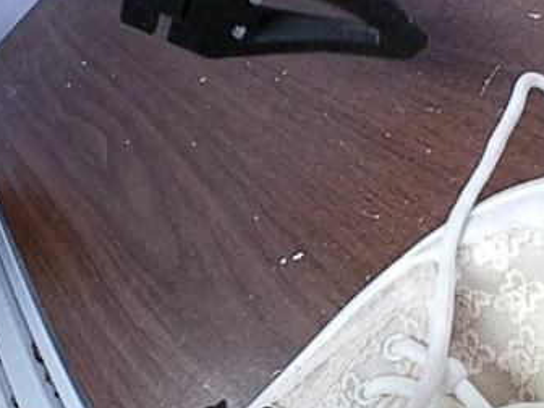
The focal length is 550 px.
distance camera to the spot at (143, 360) (centimetres) = 25.4
excess range of the spot at (233, 199) relative to the spot at (535, 97) (centimetres) = 5.5
depth reading for the spot at (468, 332) (centimetres) = 16.0
the spot at (384, 36) depth value (centimetres) = 17.4
range to the spot at (227, 368) (centimetres) = 23.1
the spot at (454, 271) depth (from camera) (centimetres) = 15.7
